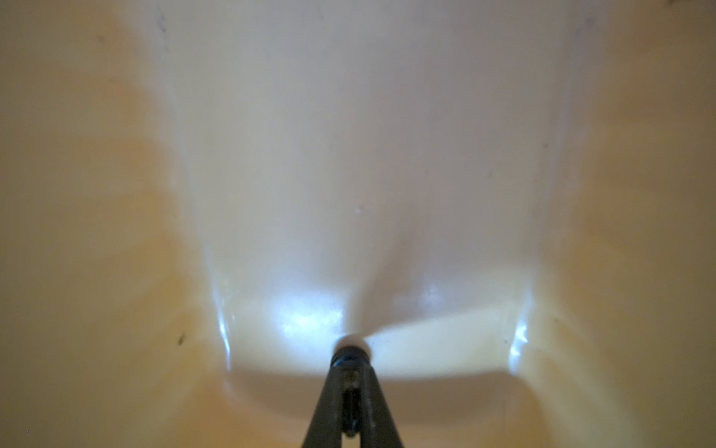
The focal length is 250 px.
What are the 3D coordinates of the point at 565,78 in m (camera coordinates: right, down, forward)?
(0.064, -0.044, 0.075)

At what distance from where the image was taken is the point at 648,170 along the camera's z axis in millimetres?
65

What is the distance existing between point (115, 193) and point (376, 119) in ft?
0.268

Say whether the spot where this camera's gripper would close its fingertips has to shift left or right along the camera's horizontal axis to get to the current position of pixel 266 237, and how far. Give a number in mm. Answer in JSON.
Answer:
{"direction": "left", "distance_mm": 32}

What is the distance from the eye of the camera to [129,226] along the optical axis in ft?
0.256

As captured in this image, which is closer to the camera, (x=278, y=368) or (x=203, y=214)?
(x=203, y=214)

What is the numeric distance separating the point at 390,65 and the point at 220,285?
0.101m

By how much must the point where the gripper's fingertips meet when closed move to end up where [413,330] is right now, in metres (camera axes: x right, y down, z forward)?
(0.027, -0.013, 0.012)

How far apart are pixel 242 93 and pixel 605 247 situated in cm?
12.2

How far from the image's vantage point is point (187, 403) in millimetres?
101

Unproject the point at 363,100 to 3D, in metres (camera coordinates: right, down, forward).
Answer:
(0.004, -0.041, 0.081)

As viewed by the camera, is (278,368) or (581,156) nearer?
(581,156)

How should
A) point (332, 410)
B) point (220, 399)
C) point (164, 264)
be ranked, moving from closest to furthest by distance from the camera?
point (332, 410) → point (164, 264) → point (220, 399)

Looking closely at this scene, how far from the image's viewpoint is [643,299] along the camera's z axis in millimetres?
67

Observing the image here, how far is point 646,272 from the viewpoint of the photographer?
0.066 m

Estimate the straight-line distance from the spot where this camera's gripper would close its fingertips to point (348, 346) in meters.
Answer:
0.017

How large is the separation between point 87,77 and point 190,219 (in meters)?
0.045

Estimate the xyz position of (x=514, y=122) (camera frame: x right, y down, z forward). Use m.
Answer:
(0.052, -0.034, 0.080)

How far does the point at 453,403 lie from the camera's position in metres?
0.116

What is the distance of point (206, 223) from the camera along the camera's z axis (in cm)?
9.8

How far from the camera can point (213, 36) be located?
7.8cm

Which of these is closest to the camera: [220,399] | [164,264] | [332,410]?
[332,410]

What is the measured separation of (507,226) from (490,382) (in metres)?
0.068

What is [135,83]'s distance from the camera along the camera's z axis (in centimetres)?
7.7

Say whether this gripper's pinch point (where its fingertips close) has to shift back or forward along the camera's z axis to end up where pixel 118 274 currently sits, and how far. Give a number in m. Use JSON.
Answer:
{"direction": "back", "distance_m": 0.019}

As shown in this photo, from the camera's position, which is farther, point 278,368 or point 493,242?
point 278,368
